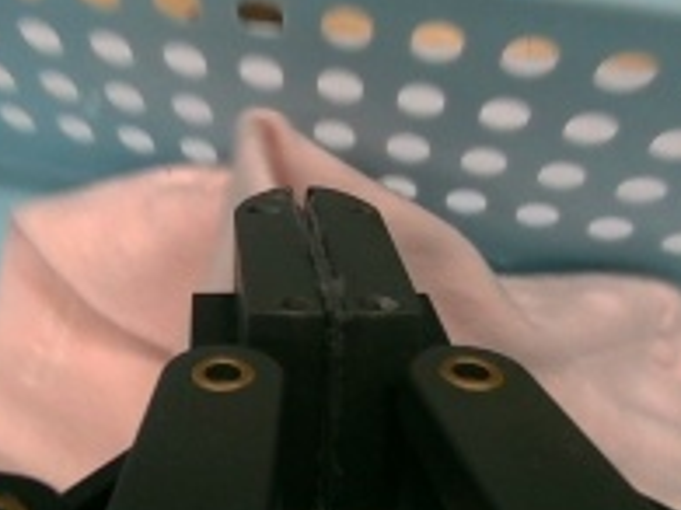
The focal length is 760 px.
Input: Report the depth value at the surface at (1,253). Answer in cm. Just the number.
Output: 17.8
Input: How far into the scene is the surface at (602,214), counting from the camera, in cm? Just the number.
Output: 16.3
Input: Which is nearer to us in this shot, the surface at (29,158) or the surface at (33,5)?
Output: surface at (33,5)
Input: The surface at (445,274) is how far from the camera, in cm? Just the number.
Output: 16.5
